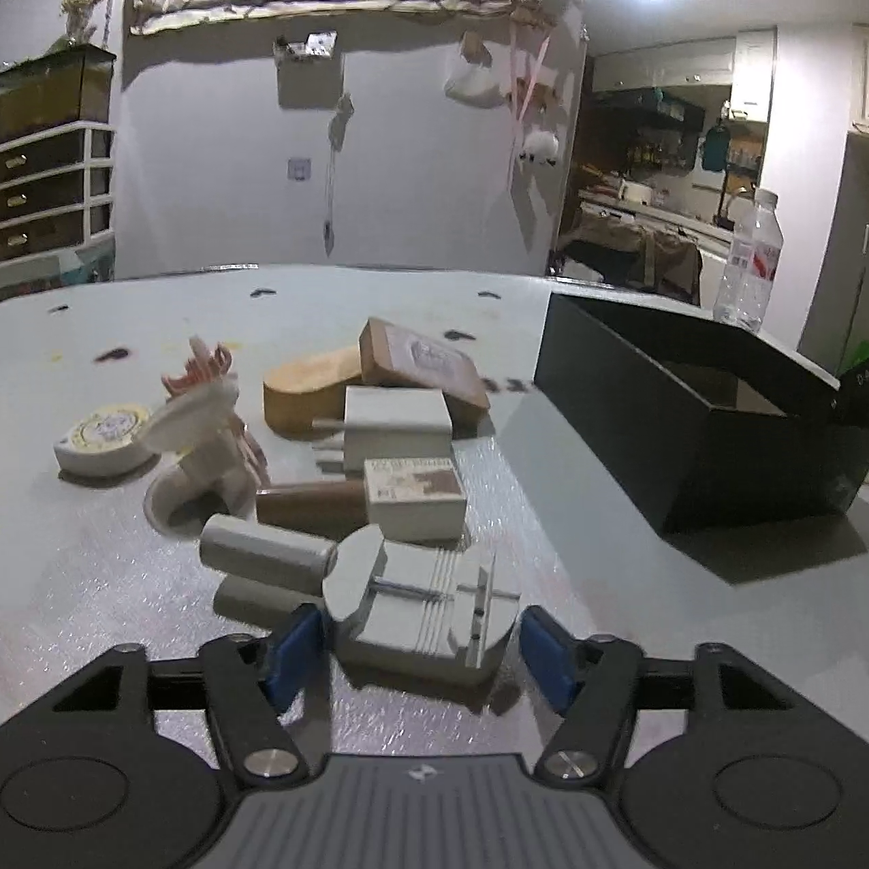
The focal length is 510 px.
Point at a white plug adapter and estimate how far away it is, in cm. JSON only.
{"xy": [396, 430], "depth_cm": 22.9}
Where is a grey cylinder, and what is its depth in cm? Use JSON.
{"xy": [266, 549], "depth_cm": 16.2}
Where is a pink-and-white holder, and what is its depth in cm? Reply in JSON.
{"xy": [205, 423], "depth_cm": 19.5}
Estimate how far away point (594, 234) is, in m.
1.108
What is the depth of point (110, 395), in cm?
28.5
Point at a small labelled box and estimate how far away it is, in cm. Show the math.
Location: (416, 494)
Opposite edges: (366, 501), (466, 501)
Size in the image = 466 - 366 = 100 px
Actual size ~ 3.9 cm
Depth = focal length * actual size / size in the image = 510 * 3.9 / 100 = 19.9 cm
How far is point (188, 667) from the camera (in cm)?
9.1
